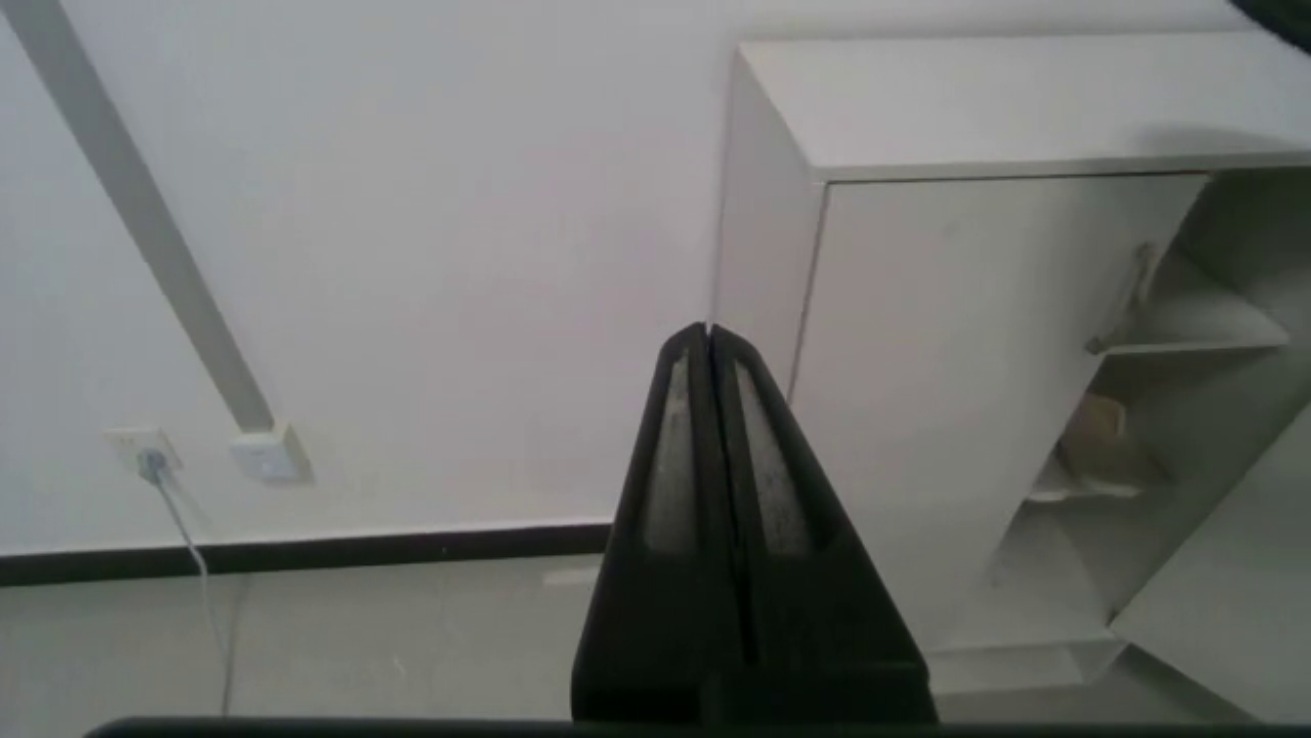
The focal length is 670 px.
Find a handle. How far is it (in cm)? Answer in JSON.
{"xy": [1135, 290], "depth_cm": 42.8}
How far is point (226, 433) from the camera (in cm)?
80.6
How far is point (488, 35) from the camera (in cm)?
55.1
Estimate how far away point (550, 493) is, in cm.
92.6
